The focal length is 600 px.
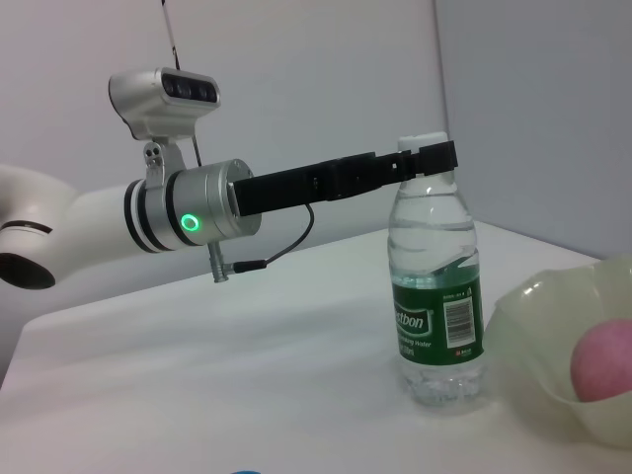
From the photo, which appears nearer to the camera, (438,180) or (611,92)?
(438,180)

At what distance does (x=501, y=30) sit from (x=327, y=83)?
0.758 feet

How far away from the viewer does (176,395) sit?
1.600 ft

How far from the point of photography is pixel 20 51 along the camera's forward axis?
27.33 inches

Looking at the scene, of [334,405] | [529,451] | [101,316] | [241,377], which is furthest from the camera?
[101,316]

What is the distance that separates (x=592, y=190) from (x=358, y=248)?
298 millimetres

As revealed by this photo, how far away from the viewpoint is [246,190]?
396 mm

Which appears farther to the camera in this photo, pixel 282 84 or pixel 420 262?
pixel 282 84

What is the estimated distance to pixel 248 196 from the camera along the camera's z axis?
0.40 metres

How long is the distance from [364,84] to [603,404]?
1.971 feet

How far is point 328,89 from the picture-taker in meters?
0.81

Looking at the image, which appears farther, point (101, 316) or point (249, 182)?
point (101, 316)

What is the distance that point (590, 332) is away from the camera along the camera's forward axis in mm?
377

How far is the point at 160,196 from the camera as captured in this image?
41.9cm

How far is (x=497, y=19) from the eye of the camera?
0.69 meters

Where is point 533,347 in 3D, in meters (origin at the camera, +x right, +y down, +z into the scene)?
(0.147, 0.076, 0.421)

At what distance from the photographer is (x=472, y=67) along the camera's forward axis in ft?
2.50

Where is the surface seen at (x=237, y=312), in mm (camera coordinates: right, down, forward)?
(-92, 79, 643)

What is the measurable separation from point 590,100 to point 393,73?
30.0 cm

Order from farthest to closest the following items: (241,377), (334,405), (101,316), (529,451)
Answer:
(101,316), (241,377), (334,405), (529,451)

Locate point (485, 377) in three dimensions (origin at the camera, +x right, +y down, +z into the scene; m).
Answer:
(0.108, 0.092, 0.399)

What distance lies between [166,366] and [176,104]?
253 millimetres

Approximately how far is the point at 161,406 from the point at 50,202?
177mm
